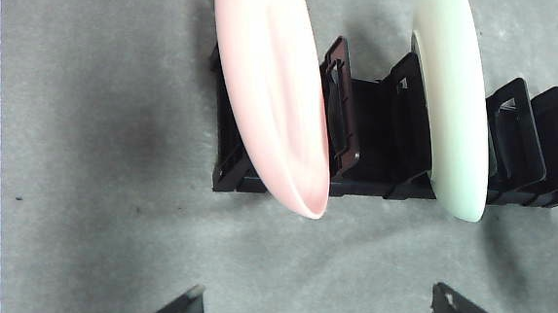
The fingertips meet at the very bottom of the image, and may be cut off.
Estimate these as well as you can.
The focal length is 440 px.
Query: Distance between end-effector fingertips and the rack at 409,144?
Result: It's 29.7 cm.
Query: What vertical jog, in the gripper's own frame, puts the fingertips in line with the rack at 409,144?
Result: You'd move 2.8 cm down.
